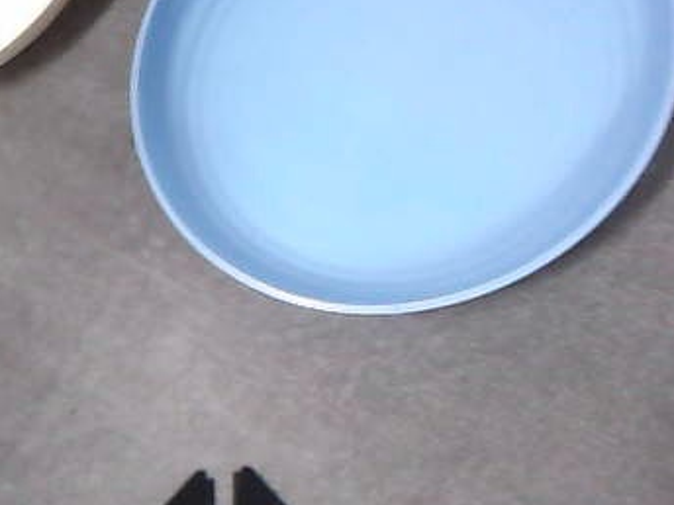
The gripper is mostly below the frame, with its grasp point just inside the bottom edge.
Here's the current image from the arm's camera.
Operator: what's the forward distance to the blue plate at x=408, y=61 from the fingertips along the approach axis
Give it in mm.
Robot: 248 mm
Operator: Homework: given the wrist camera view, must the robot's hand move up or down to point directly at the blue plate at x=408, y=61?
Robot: up
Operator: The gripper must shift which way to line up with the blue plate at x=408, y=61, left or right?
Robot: right
